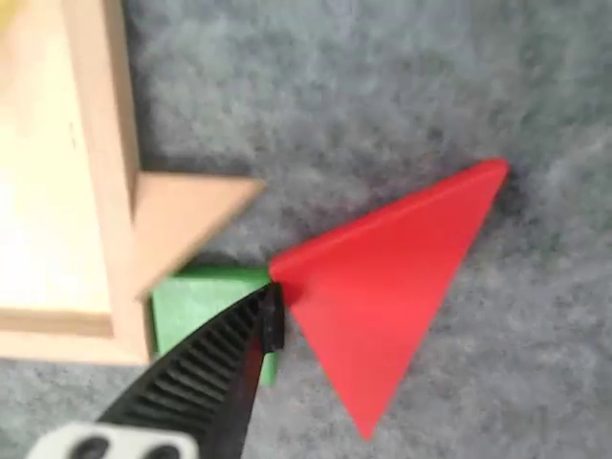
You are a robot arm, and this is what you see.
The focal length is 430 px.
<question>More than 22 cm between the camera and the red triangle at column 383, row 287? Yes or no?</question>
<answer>no</answer>
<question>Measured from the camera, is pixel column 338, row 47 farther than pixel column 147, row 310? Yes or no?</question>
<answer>no</answer>
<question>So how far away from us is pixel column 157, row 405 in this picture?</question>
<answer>Estimated at 8.2 cm.</answer>
